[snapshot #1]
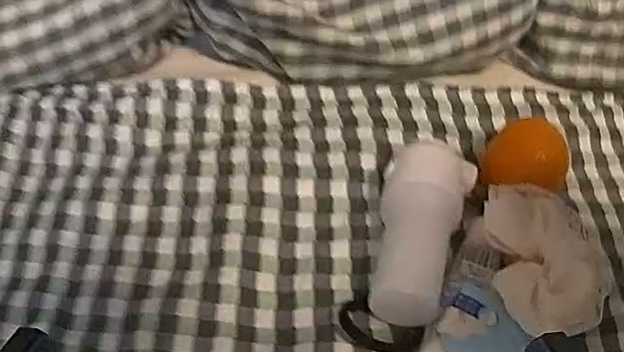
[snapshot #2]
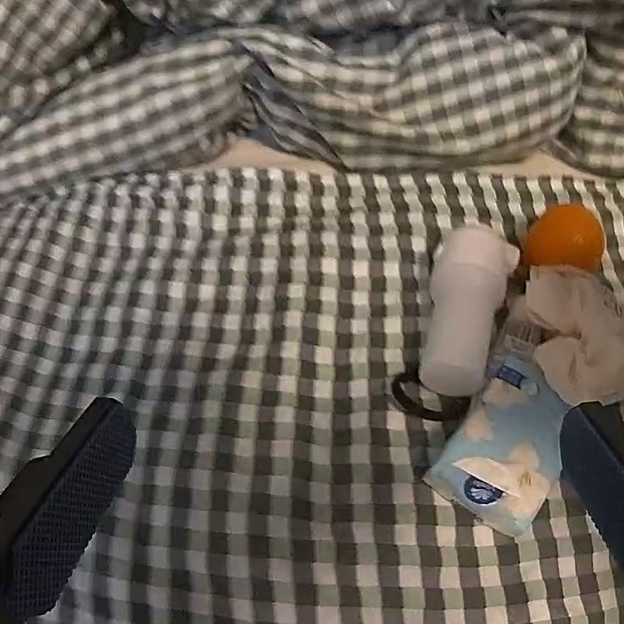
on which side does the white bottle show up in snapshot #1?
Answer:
right
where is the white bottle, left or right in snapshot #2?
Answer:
right
